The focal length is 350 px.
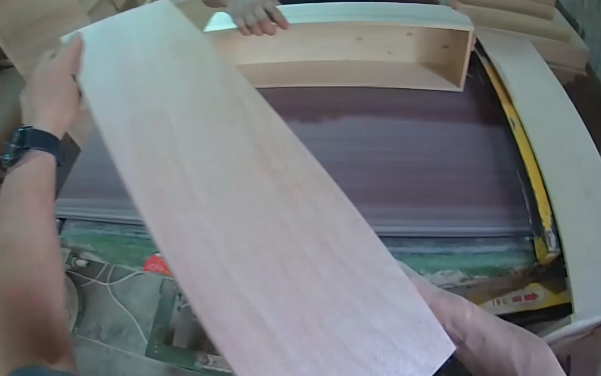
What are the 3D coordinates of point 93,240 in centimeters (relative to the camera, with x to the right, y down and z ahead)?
(-41.0, 10.7, 60.0)

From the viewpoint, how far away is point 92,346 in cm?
112.3

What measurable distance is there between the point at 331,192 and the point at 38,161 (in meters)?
0.273

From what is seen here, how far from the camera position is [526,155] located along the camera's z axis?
21.00 inches

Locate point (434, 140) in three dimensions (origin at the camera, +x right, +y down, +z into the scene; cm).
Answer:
(26.2, -9.0, 63.4)

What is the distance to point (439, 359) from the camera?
26.2cm

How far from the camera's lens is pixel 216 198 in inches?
11.25

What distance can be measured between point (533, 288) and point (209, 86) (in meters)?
0.599

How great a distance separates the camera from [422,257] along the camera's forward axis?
0.511 m

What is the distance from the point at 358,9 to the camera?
0.624 meters

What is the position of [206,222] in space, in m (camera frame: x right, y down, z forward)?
(-0.076, 0.029, 0.275)

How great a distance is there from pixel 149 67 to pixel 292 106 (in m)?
0.401

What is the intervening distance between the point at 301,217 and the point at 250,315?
9.5 cm

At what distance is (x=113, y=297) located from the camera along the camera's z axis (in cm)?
125.0

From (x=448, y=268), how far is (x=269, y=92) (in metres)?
0.499

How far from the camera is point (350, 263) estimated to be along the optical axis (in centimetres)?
28.9

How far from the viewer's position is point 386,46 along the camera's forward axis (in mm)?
722
